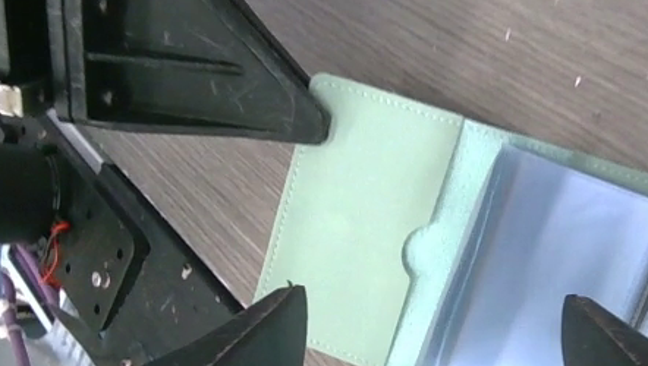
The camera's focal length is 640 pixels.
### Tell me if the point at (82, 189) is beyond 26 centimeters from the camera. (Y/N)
Y

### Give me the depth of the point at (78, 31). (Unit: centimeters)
Maybe 21.3 centimeters.

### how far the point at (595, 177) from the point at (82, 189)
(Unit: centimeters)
Looks like 31.6 centimeters.

